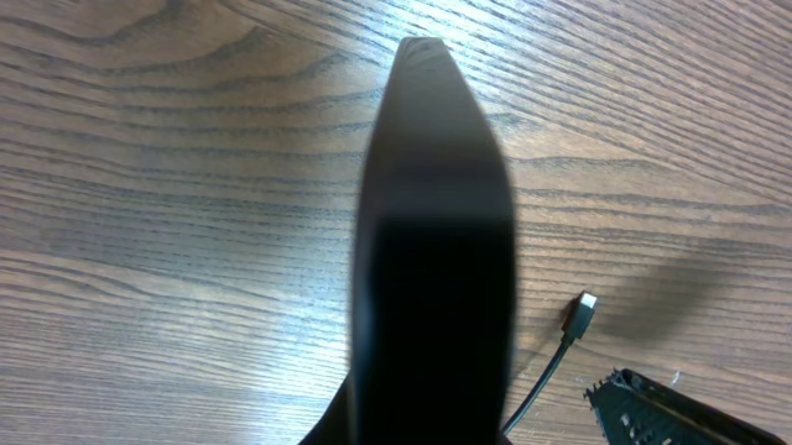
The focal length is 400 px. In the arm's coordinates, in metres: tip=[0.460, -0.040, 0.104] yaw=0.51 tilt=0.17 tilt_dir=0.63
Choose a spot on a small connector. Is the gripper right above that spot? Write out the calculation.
Small connector: pixel (578, 317)
Spot straight below the gripper: (356, 198)
Offset right in the picture ≈ 0.131 m
Offset up in the picture ≈ -0.080 m
Picture right, in the arm's axes = (cos(yaw), sin(yaw)) = (cos(0.51), sin(0.51)) = (0.873, 0.488)
Picture up, in the arm's axes = (-sin(yaw), cos(yaw)) = (-0.488, 0.873)
Move = offset right × picture right + offset up × picture up = 0.131 × (0.873, 0.488) + (-0.080) × (-0.488, 0.873) = (0.153, -0.006) m
Target = tip + move = (0.460, -0.040) + (0.153, -0.006) = (0.613, -0.046) m
Length of the move = √(0.153² + (-0.006)²) = 0.153 m
Lined up (within 0.02 m)? 0.153 ≥ 0.02, so no
